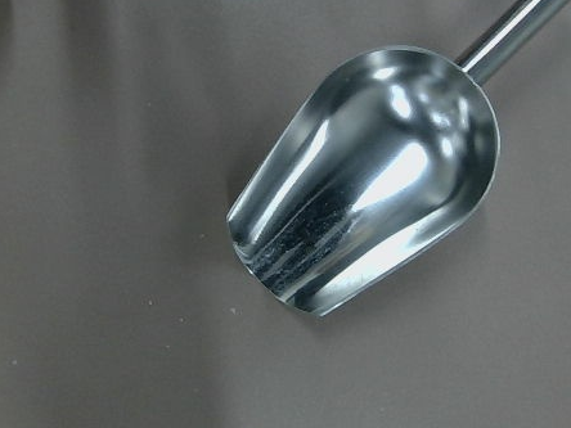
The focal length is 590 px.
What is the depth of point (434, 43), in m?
0.34
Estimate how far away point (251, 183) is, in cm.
30.6
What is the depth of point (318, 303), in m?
0.30
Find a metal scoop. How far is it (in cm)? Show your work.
Position in the image: (383, 162)
Edge pixels: (387, 47), (486, 191)
Size in the image = √((486 − 387)² + (191 − 47)²) = 175 px
Actual size ≈ 8.6 cm
Depth = focal length × actual size / size in the image = 590 × 8.6 / 175 = 29.0 cm
